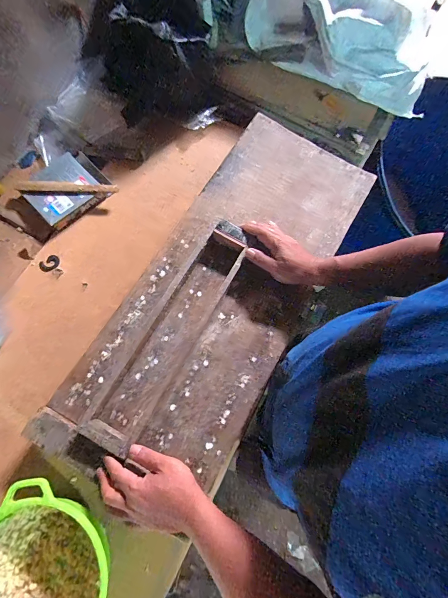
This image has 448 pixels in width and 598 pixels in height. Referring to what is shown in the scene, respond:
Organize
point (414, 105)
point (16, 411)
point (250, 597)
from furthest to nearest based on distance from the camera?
point (414, 105) > point (16, 411) > point (250, 597)

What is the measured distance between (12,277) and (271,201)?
54.7 centimetres

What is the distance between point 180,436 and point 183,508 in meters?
0.114

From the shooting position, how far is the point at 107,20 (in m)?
0.707

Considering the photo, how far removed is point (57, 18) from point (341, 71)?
0.623 meters

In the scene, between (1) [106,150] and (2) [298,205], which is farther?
(1) [106,150]

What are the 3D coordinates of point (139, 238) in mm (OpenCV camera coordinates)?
(-183, -132, 689)

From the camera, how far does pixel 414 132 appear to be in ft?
3.002

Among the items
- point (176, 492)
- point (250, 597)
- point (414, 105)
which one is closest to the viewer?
point (250, 597)

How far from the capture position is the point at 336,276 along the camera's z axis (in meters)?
0.530

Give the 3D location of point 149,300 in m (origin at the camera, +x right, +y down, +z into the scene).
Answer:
(-0.136, 0.002, 0.583)

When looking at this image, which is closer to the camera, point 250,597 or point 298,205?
point 250,597

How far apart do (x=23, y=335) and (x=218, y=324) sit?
0.374 m

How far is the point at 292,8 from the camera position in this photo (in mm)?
721

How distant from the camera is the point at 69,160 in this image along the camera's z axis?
71.7cm

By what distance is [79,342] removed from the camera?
60.1cm

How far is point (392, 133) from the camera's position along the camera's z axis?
2.968 ft

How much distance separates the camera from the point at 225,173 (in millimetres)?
664

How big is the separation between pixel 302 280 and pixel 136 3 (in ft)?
2.358

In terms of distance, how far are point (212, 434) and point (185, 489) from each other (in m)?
0.103

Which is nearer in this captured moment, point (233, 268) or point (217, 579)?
point (217, 579)

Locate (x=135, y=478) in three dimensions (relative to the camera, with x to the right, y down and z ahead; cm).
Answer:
(-12.1, 24.6, 43.4)

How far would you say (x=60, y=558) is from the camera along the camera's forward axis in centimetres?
48.3
